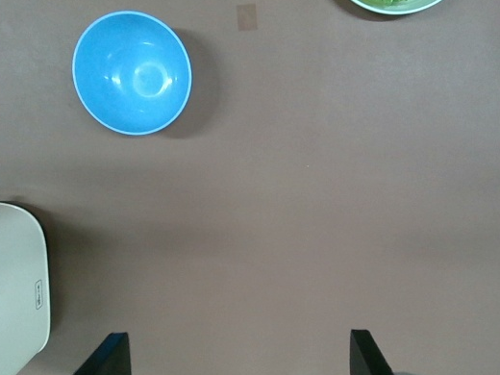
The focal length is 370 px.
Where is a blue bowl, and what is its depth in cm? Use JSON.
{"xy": [131, 61], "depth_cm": 46.8}
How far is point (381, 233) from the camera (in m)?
0.525
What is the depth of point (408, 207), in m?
0.517
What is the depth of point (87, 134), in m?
0.493
